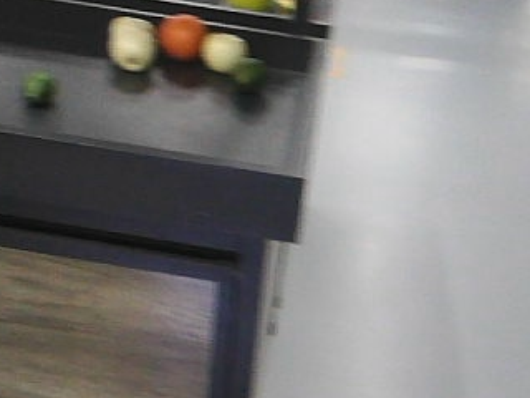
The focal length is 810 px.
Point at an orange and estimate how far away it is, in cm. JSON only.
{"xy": [179, 33], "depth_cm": 158.0}
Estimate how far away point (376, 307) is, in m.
2.181
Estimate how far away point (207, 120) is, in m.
1.376
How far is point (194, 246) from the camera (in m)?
1.226
